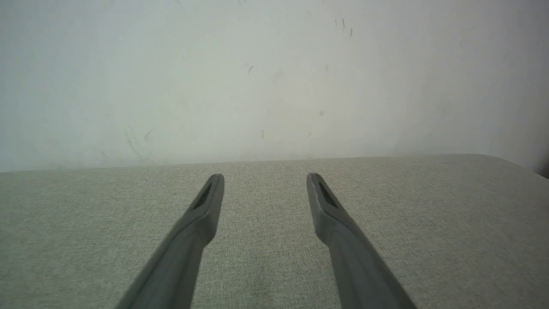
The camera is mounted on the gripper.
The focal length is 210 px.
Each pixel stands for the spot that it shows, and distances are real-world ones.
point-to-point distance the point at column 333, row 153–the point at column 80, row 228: 46.8 cm
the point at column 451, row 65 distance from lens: 44.7 cm
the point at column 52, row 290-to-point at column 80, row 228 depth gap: 5.2 cm
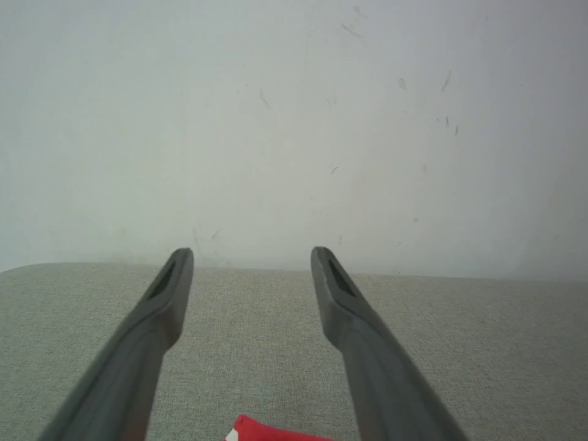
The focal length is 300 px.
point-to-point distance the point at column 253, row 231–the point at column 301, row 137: 18.9 cm
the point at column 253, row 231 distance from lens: 54.9 cm
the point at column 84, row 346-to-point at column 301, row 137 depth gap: 21.1 cm
